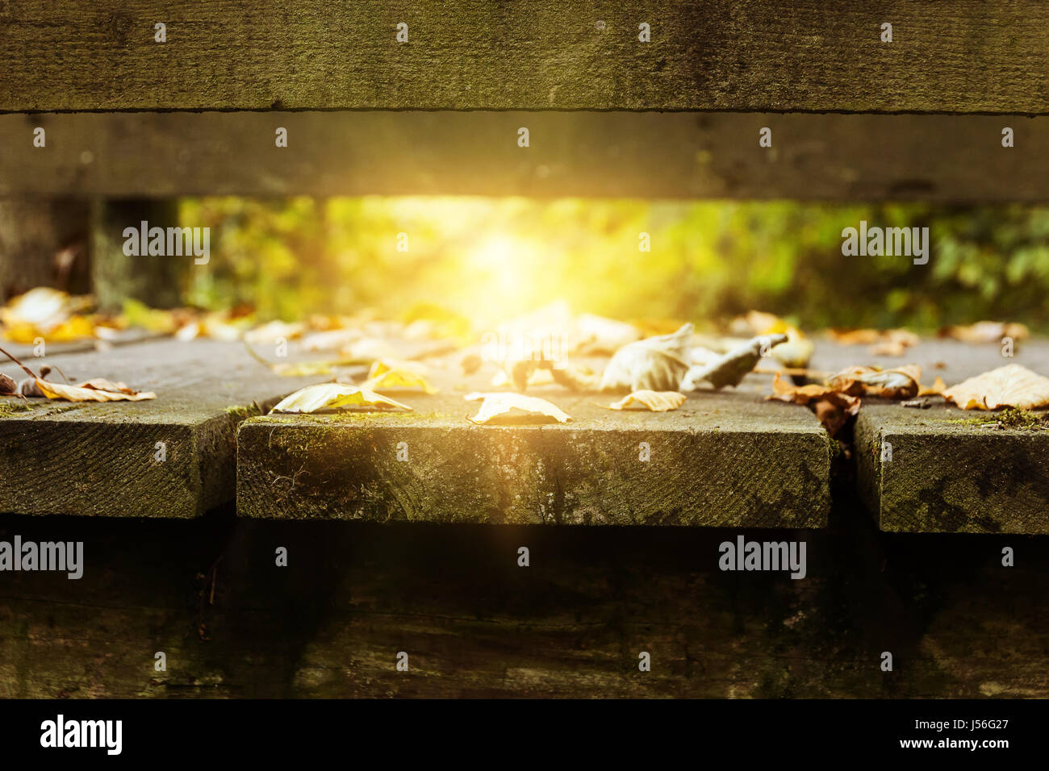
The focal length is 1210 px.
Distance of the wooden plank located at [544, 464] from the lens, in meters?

0.403 meters

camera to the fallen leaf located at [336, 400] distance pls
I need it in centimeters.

42.6 centimeters

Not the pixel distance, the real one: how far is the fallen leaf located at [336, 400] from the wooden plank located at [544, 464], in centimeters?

7.9 centimeters

